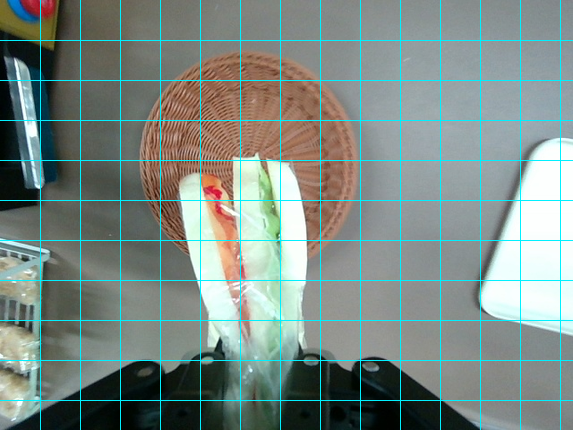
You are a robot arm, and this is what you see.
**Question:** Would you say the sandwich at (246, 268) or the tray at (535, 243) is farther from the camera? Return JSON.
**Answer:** {"estimate": "tray"}

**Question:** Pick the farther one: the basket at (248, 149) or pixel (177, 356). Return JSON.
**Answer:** {"estimate": "pixel (177, 356)"}

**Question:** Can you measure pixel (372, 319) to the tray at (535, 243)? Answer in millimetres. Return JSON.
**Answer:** {"estimate_mm": 257}

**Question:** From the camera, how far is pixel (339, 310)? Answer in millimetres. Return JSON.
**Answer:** {"estimate_mm": 546}

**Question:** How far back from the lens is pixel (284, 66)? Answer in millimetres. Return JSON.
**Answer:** {"estimate_mm": 424}

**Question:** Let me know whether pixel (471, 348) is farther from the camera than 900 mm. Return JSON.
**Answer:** {"estimate": false}

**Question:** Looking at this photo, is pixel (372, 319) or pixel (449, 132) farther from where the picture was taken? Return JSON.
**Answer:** {"estimate": "pixel (372, 319)"}

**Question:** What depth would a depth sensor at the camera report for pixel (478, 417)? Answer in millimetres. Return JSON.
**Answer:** {"estimate_mm": 563}

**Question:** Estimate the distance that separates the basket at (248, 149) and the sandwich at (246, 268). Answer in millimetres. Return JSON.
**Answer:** {"estimate_mm": 381}

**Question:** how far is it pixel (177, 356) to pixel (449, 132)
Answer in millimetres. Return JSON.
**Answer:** {"estimate_mm": 557}

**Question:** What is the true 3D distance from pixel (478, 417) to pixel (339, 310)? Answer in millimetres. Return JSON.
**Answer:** {"estimate_mm": 292}

